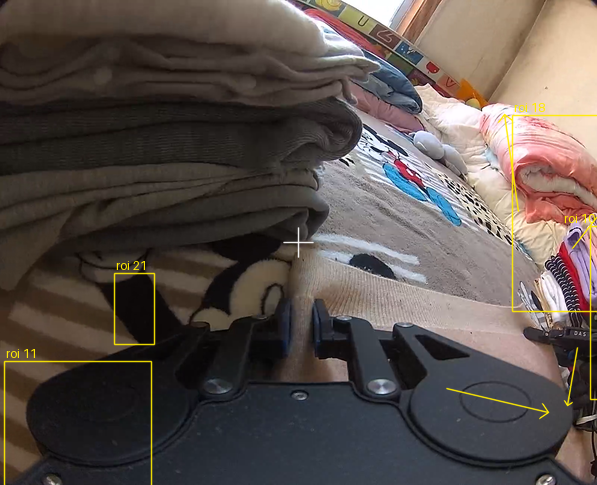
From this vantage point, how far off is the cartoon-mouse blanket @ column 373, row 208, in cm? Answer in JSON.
{"value_cm": 31}
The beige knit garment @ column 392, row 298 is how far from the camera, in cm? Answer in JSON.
{"value_cm": 18}
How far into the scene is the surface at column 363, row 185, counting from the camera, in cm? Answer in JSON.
{"value_cm": 35}
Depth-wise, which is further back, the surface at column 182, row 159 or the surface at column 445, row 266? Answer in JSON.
{"value": "surface at column 445, row 266"}
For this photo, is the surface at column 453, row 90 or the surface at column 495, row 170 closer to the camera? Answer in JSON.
{"value": "surface at column 495, row 170"}
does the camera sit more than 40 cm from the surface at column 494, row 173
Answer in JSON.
{"value": true}
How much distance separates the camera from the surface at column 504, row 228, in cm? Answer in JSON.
{"value_cm": 68}
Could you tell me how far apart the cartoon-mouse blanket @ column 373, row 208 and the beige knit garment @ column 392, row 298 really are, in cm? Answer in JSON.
{"value_cm": 15}
